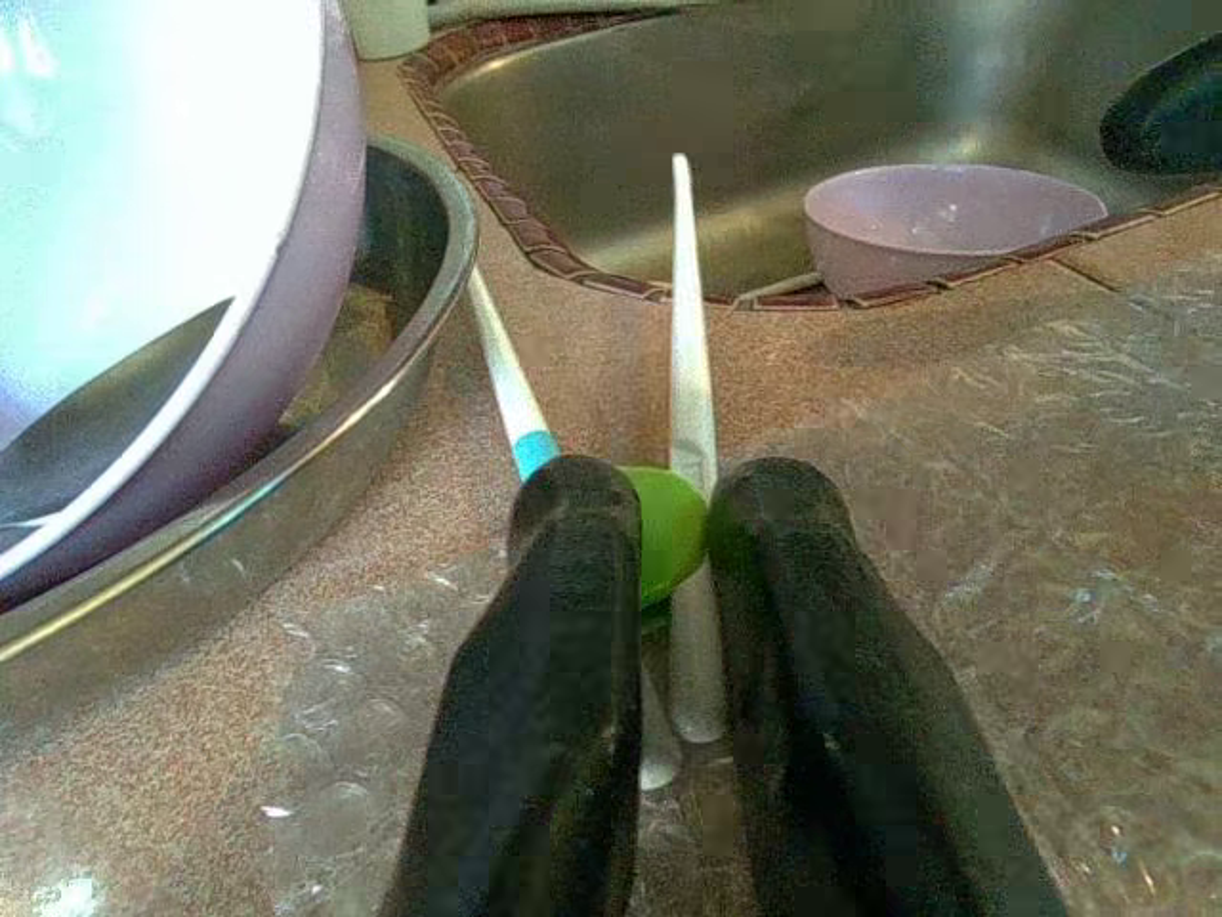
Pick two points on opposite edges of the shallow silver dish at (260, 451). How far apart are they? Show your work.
Physical size ≈ 10.8 cm
Opposite edges: (53, 718), (464, 191)
Size in the image = sqrt((464 - 53)^2 + (718 - 191)^2) = 668 px
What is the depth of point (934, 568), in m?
0.109
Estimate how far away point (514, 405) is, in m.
0.138
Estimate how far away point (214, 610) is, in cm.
11.1
